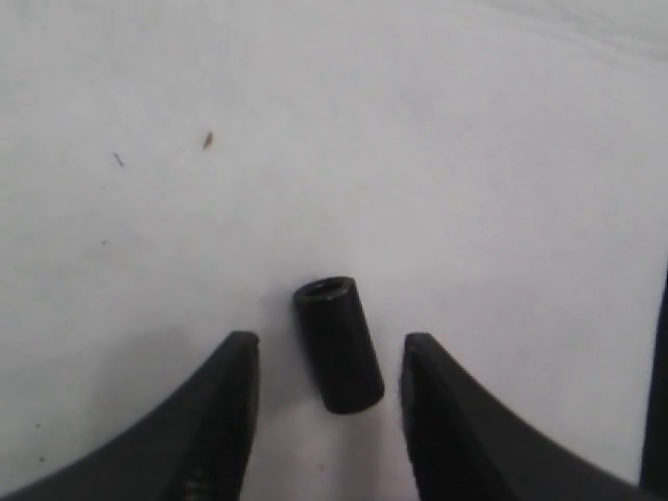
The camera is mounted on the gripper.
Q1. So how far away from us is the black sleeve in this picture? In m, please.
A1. 0.14m.

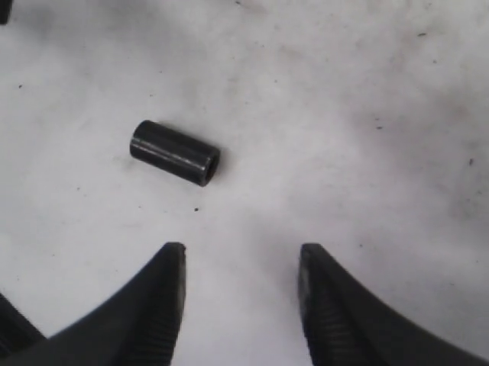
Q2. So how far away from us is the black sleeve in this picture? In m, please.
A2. 0.15m.

